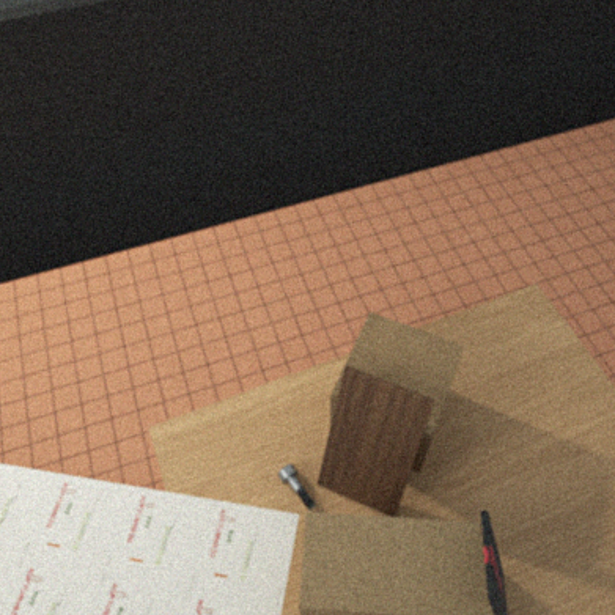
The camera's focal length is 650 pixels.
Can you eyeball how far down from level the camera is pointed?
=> ~56°
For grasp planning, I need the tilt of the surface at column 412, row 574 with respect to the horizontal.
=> ~0°
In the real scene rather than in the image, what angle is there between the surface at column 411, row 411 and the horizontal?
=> ~64°
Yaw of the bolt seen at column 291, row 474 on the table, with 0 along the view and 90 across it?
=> ~34°
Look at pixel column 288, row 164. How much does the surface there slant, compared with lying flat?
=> ~90°
